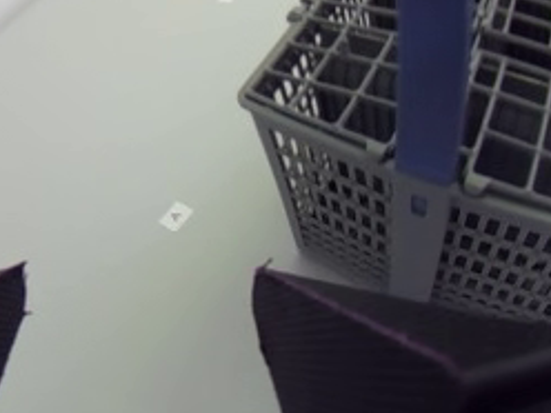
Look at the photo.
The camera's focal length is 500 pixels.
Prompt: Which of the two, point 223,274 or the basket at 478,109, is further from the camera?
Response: point 223,274

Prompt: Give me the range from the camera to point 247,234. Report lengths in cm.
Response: 28.8 cm

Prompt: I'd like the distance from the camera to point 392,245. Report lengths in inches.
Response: 7.3 in

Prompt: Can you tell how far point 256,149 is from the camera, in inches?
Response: 12.6 in

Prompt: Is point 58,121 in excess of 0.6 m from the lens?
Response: no

